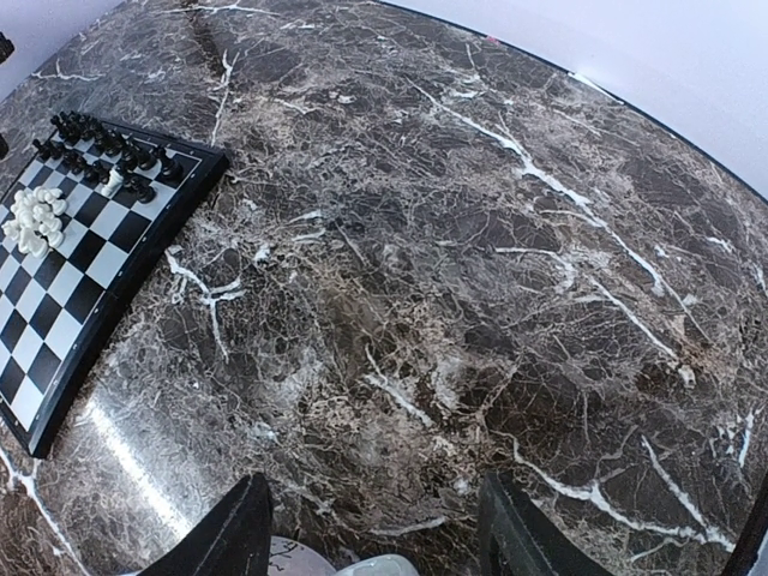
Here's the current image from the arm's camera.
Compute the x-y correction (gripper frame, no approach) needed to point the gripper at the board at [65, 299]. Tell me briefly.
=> Shift 24.3 centimetres to the left and 3.3 centimetres down.
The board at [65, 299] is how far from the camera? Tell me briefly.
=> 26.1 centimetres from the camera.
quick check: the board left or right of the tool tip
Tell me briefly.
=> Left, as far as I can tell.
